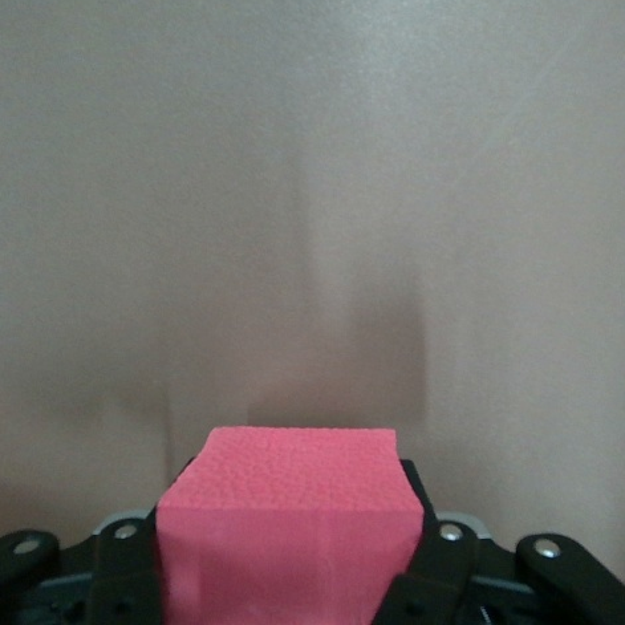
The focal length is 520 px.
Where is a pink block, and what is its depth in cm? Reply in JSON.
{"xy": [289, 524], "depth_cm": 11.1}
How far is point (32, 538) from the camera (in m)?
0.108
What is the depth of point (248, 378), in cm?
17.5
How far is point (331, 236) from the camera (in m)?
0.170
